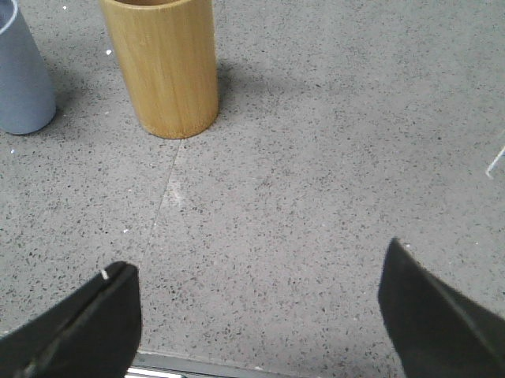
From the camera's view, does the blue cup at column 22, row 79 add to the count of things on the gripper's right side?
no
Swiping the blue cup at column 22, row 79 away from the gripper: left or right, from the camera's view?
left
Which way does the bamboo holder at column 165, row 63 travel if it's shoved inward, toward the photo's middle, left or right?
right
